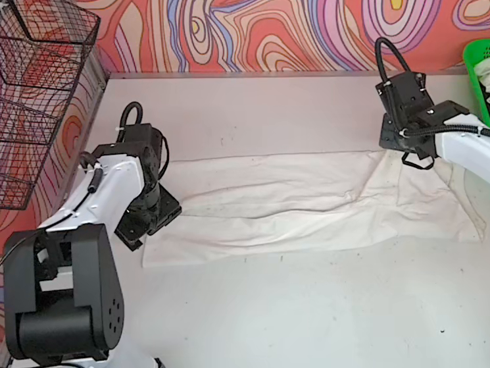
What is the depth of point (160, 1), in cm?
111.8
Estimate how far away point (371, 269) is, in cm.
91.0
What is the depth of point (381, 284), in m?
0.89
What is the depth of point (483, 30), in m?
1.19
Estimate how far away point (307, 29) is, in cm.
119.5
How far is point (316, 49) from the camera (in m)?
1.24
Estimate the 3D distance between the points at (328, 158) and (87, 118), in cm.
61.8
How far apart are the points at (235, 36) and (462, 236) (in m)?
0.70
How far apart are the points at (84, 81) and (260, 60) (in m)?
0.45
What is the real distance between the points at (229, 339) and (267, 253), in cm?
26.7
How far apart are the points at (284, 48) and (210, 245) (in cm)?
53.9
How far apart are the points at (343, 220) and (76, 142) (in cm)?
67.0
